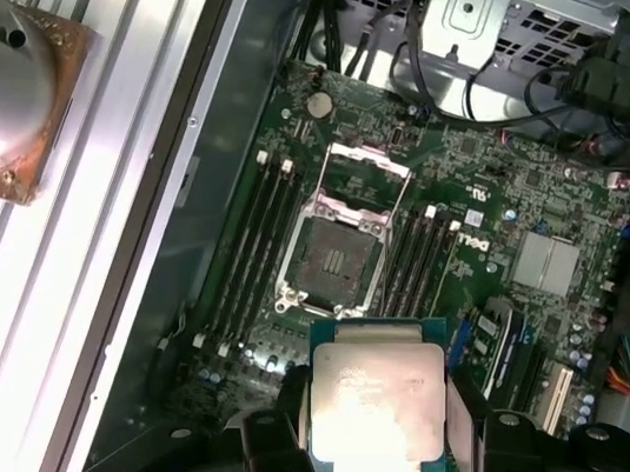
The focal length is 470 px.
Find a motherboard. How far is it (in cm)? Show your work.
Pixel: (372, 208)
Edge pixels: (223, 234), (593, 357)
Apparent size = √((593 - 223)² + (357 - 234)²) = 390 px
Actual size ≈ 30.7 cm
Depth = focal length · actual size / apparent size = 470 · 30.7 / 390 = 37.0 cm
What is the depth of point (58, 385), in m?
0.383
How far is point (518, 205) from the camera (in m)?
0.374
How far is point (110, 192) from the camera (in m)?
0.390
